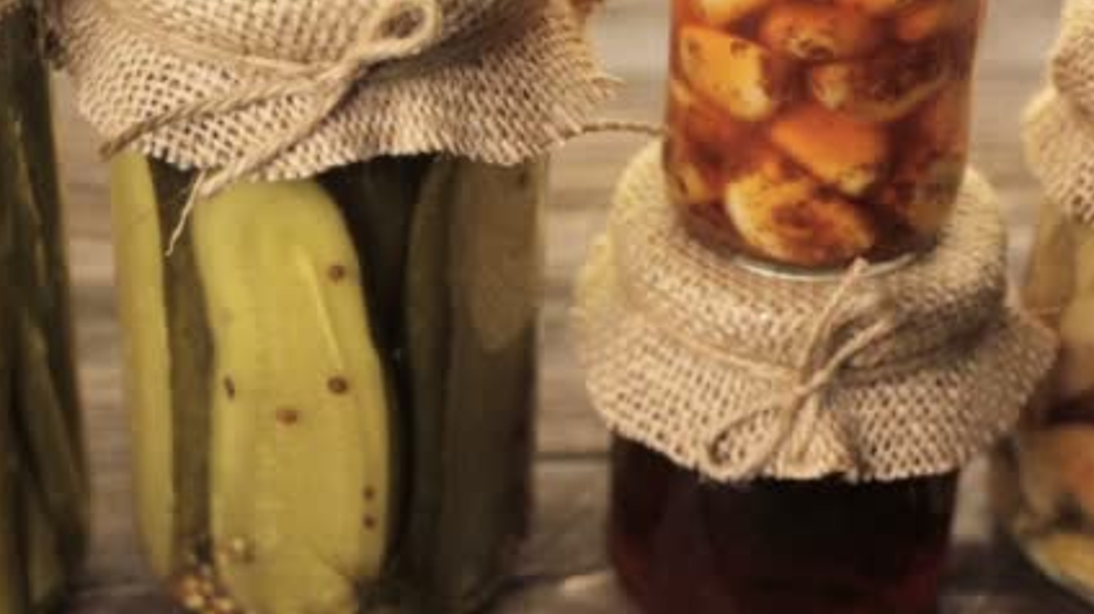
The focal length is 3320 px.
> Length of the twine bow at 295,81 (longest side)? (Unit: cm)
6.7 cm
> Checking: how far is the twine bow at 295,81 from my camera right now? (Unit: cm)
61.2 cm
> I want to know how far the glass jar at 334,390 is from the twine bow at 295,81. (Unit: cm)
7.2 cm
